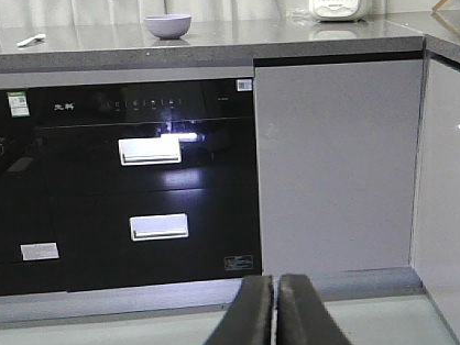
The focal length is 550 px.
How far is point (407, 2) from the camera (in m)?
2.014
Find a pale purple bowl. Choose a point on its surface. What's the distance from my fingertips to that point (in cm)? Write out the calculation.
Where the fingertips would meet: at (276, 318), depth ≈ 12.0 cm
Pale purple bowl: at (168, 25), depth ≈ 148.1 cm
Ahead = object depth - fingertip depth = 148.1 - 12.0 = 136.1 cm
Right of the fingertips ≈ -28.9 cm
Down from the fingertips ≈ -44.9 cm
Straight-line distance = √(ahead² + right² + down²) = √(136.1² + (-28.9)² + (-44.9)²) = 146.2 cm
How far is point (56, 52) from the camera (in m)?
1.381
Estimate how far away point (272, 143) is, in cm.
152.8
